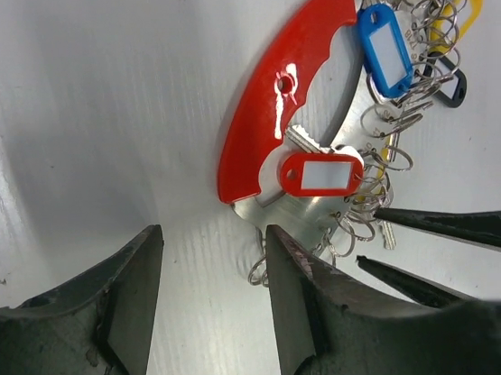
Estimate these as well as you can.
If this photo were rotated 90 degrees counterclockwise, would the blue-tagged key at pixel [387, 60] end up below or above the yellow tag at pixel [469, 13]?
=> below
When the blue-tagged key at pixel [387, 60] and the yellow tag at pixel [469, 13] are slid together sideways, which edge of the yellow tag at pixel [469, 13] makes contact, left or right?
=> left
